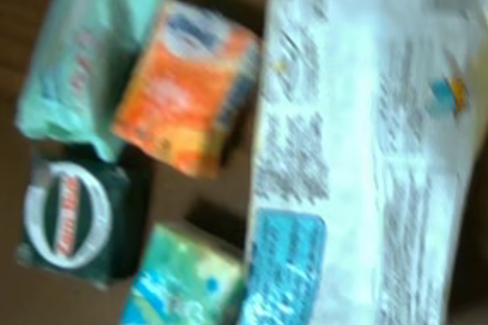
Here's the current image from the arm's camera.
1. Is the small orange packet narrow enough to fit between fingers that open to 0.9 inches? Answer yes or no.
No.
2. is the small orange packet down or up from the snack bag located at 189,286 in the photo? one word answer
up
